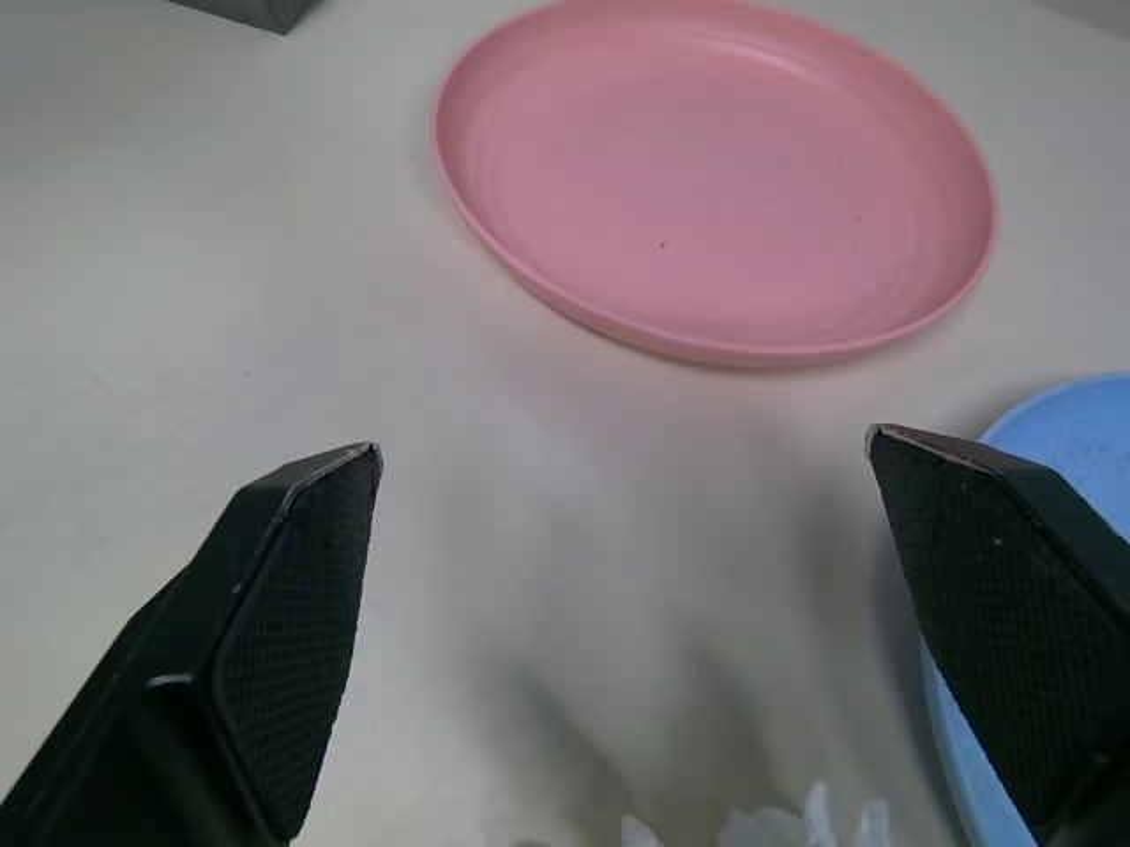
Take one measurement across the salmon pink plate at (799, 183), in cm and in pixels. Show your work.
Physical size: about 20.6 cm
Endpoints: (447, 183), (991, 183)
Size in the image = 991 - 447 = 544 px
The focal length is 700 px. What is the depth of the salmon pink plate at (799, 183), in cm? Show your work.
Depth = focal length * physical size / size in the image = 700 * 20.6 / 544 = 26.5 cm
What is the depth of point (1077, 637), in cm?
6.2
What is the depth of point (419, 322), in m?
0.218
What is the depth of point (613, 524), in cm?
18.5
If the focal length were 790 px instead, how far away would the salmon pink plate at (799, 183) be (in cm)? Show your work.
Depth = focal length * physical size / size in the image = 790 * 20.6 / 544 = 29.9 cm
